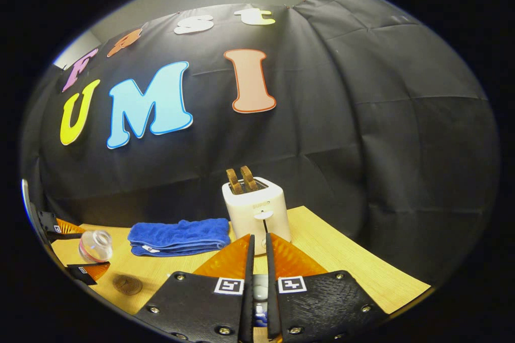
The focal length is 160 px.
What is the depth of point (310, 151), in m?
0.56
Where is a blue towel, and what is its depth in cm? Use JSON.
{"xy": [184, 238], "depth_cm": 36.4}
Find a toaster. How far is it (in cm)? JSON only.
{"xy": [256, 207], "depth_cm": 30.3}
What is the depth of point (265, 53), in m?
0.52
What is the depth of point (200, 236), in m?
0.37
